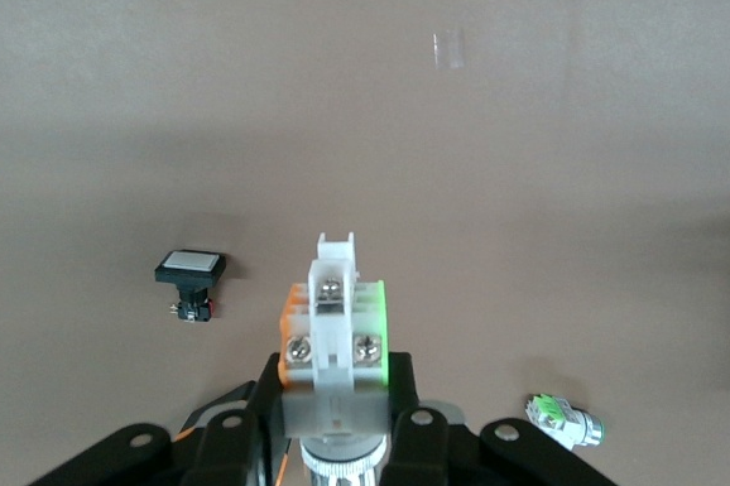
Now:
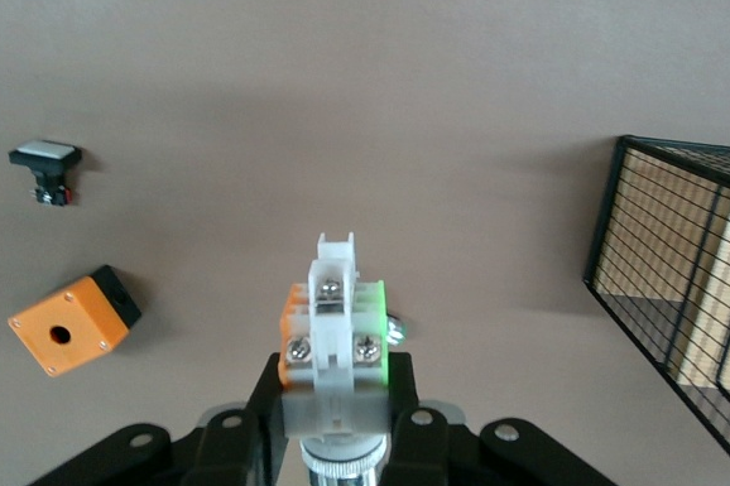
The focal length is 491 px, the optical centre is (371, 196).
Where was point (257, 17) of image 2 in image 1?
[425, 95]
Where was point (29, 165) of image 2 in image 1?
[176, 282]
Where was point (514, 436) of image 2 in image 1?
on the gripper
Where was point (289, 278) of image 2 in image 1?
[462, 377]
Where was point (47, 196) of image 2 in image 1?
[191, 312]
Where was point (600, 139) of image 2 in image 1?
out of view
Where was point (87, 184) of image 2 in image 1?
[231, 293]
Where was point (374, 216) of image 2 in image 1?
[558, 300]
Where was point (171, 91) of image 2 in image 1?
[327, 184]
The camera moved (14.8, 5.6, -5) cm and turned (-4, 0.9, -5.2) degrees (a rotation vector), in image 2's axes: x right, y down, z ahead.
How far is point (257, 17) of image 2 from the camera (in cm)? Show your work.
Match in image 1: (425, 95)
Lens distortion: small
Without the rotation = (425, 95) rotated by (4, -0.9, 5.2) degrees = (429, 64)
Parallax in x = 429 - 257 = 172 px
Pixels from centre = 429 - 371 = 58 px
Depth = (focal length · move right - pixels from centre · move ahead) / parallax = (491 · 14.8 - 58 · (-5)) / 172 = (7266.8 - (-290)) / 172 = 7556.8 / 172 = 43.9 cm
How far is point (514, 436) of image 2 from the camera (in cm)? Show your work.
Match in image 1: it moves with the camera, so can't triangulate
Estimated depth ≈ 10.6 cm
